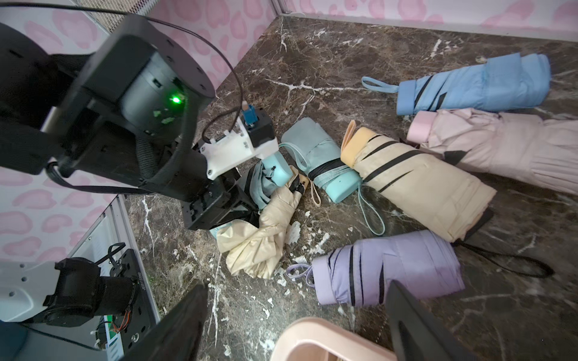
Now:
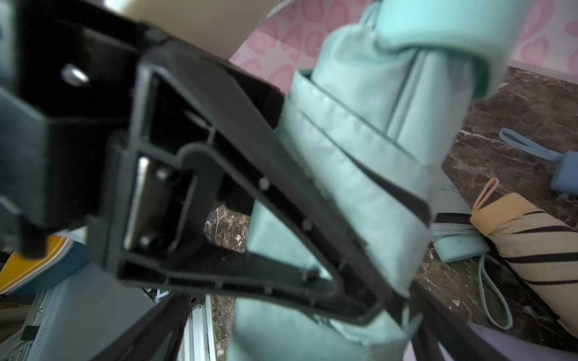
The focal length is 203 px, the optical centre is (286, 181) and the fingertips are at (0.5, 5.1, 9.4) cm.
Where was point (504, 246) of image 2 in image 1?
[361, 170]
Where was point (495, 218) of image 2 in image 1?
[352, 152]
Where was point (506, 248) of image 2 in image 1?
[362, 171]
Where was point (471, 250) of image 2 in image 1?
[349, 184]
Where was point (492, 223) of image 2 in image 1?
[352, 156]
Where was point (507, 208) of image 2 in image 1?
[358, 140]
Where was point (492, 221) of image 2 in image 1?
[352, 155]
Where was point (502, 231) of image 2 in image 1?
[357, 160]
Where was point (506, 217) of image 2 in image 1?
[359, 147]
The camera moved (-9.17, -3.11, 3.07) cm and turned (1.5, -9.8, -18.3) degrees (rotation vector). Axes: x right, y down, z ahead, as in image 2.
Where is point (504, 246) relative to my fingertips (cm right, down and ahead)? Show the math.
Same point in image 1: (361, 170)
Lens distortion: small
Without the rotation = (361, 170) rotated by (-1.5, 9.8, 18.3) degrees = (402, 207)
Shift in x = 402 - 504 = -102 px
Pixels from centre = 402 - 286 = 116 px
Depth = (focal length * move right - pixels from centre * move ahead) / shift = (203 * (-9.17) - 116 * 3.07) / (-102) = (-1861.51 - 356.12) / (-102) = -2217.63 / (-102) = 21.7 cm
Right of the camera ~ 23.5 cm
Down from the camera ~ 6.6 cm
From the fingertips = (right, down, depth) - fingertips = (23.5, 6.6, 21.7) - (0.5, 5.1, 9.4) = (23.0, 1.5, 12.3) cm
If I closed now, would that point be between the fingertips? no
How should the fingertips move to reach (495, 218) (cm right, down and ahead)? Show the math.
Same point in image 1: (352, 152)
Lens distortion: small
Without the rotation = (352, 152) rotated by (-1.5, 9.8, 18.3) degrees = (398, 185)
Shift in x = 398 - 495 = -97 px
Pixels from centre = 398 - 286 = 112 px
Depth = (focal length * move right - pixels from centre * move ahead) / shift = (203 * (-9.17) - 112 * 3.07) / (-97) = (-1861.51 - 343.84) / (-97) = -2205.35 / (-97) = 22.7 cm
Right of the camera ~ 23.5 cm
Down from the camera ~ 4.0 cm
From the fingertips = (right, down, depth) - fingertips = (23.5, 4.0, 22.7) - (0.5, 5.1, 9.4) = (23.0, -1.1, 13.3) cm
If I closed now, would that point be between the fingertips? no
